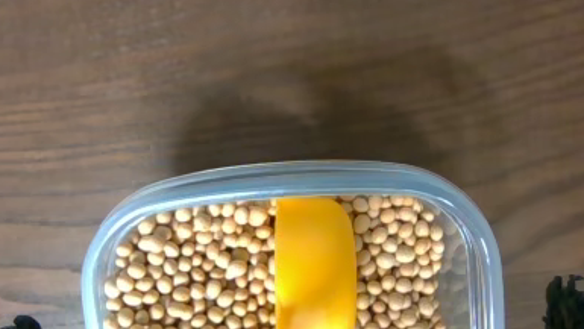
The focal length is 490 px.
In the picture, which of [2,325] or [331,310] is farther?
[2,325]

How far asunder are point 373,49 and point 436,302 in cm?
12.3

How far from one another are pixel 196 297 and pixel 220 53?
120 millimetres

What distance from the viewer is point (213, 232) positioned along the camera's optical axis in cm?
19.8

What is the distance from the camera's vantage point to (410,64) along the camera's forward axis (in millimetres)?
246

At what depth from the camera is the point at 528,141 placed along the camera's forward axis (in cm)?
25.1

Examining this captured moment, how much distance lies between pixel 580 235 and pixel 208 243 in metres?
0.193

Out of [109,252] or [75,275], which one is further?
[75,275]

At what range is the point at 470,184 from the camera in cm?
25.4

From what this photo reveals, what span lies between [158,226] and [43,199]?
102 millimetres

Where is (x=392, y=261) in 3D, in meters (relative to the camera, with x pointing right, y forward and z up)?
(0.043, 0.212, -0.042)

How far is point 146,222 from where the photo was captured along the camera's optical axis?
19.1 centimetres

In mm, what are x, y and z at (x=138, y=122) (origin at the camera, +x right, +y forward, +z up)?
(-79, 252, 22)

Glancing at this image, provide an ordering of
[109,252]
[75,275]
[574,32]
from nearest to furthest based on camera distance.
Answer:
[109,252] < [574,32] < [75,275]

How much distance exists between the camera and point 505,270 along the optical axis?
260mm

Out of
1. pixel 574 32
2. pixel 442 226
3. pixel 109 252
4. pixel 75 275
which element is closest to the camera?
pixel 109 252

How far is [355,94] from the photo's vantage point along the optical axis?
0.816ft

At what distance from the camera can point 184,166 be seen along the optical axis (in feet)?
0.836

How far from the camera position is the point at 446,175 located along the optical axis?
0.832 feet

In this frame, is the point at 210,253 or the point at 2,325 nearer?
the point at 210,253

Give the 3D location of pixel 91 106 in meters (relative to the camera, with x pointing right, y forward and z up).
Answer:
(-0.104, 0.251, 0.030)

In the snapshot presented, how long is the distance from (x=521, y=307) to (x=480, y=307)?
0.090m

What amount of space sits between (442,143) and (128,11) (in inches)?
6.74
